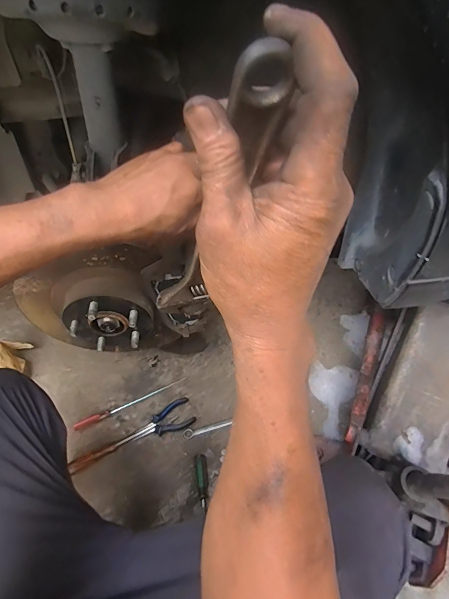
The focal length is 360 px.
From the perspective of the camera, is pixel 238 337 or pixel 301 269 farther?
pixel 238 337

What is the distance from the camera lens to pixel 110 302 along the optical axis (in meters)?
0.535

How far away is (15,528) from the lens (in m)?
0.428

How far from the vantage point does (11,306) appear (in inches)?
39.55

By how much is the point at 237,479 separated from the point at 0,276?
0.231 meters

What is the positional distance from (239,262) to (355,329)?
2.859 ft

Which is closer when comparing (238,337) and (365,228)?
(238,337)

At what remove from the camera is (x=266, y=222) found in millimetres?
167

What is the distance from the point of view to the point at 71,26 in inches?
15.09

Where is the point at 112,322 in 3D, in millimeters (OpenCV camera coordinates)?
(-176, 35, 561)

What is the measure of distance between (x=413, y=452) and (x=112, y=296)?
0.572 metres

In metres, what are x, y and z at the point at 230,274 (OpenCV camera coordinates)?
(0.003, -0.013, 0.178)

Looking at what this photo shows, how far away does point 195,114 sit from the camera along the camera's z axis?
0.165 meters

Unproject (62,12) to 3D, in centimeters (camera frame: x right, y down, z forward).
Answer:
(-16.3, -29.0, 35.2)

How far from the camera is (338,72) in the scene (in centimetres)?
13.6

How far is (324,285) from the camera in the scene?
1040 millimetres

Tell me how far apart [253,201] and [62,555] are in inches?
18.19

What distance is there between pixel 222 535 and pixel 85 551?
0.955ft

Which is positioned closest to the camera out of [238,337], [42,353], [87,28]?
[238,337]

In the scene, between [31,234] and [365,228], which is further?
[365,228]

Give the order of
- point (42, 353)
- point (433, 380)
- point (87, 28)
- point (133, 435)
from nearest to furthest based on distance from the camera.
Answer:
point (87, 28) < point (433, 380) < point (133, 435) < point (42, 353)

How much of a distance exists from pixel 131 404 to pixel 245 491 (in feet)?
2.279

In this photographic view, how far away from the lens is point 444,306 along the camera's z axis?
667 millimetres
